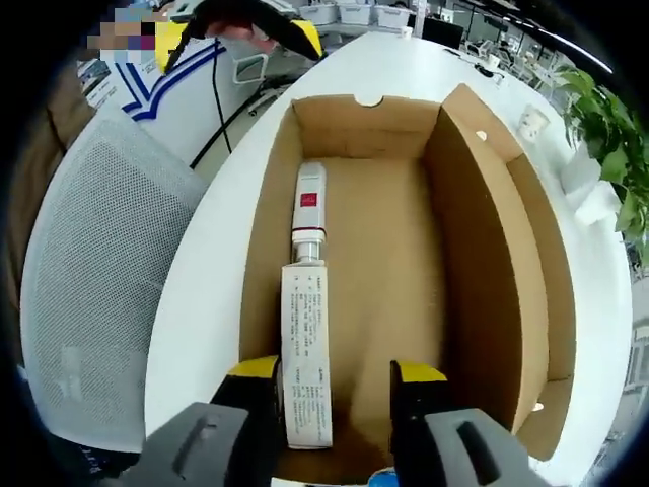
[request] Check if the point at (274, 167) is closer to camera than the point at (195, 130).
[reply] yep
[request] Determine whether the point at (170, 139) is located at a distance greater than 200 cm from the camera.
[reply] nope
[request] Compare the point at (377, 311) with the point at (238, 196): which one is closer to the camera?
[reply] the point at (377, 311)
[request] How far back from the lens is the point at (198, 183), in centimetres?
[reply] approximately 23 cm
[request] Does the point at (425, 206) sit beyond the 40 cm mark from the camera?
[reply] nope
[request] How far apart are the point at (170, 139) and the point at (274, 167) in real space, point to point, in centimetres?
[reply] approximately 163 cm
